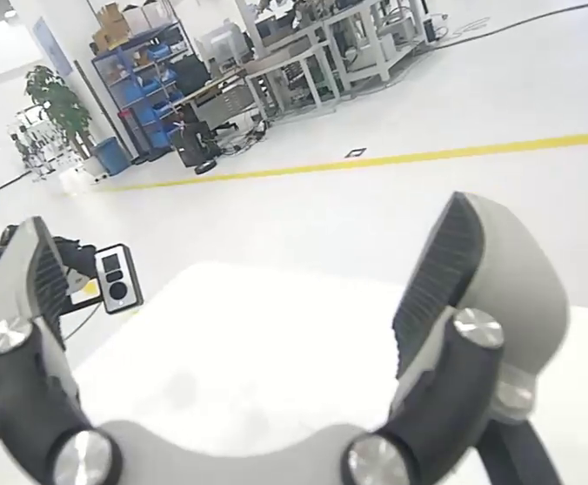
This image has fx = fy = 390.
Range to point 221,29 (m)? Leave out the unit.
4.1
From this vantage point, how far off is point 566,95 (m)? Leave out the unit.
2.3
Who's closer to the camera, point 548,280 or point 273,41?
point 548,280
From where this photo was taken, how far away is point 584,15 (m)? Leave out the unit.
3.1
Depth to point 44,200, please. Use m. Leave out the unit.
5.2
